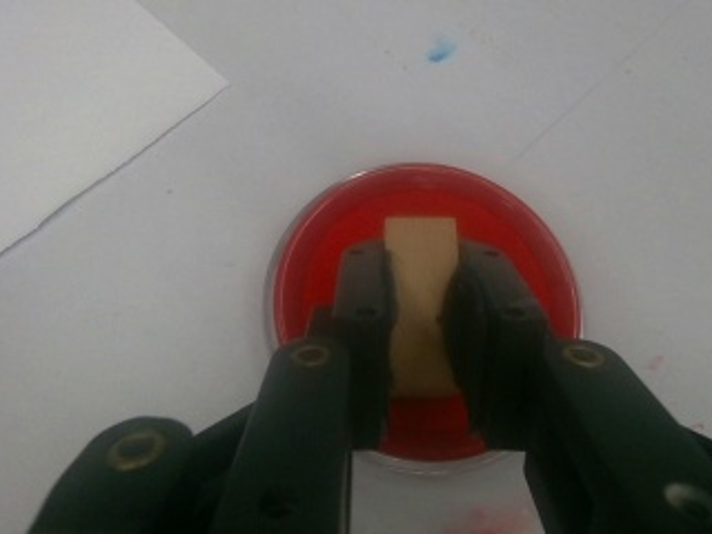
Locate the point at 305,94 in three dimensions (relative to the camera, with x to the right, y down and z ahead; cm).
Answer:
(-1.6, -5.6, 15.7)

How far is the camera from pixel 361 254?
0.319 ft

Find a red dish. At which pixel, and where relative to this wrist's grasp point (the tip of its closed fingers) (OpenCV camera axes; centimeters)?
(530, 239), offset (3.2, -1.4, 1.4)

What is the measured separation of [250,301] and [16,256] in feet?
0.209

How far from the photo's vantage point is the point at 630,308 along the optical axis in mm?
134

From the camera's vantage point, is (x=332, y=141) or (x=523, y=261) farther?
(x=332, y=141)

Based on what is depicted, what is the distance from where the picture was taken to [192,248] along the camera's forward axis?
13.6 centimetres

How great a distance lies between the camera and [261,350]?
0.415 feet

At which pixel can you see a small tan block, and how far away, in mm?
(421, 261), 99 mm

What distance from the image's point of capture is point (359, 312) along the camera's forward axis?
0.080m

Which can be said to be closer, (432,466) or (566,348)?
(566,348)

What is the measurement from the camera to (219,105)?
15.4 centimetres

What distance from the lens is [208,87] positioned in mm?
156

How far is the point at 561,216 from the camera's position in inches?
5.68

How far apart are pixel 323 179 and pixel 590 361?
0.319 ft

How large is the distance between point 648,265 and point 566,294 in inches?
1.57

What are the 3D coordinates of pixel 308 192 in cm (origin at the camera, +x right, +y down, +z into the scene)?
(-1.4, -2.2, 14.4)

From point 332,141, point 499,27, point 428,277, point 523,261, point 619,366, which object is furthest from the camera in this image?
point 499,27

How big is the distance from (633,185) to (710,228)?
27 millimetres
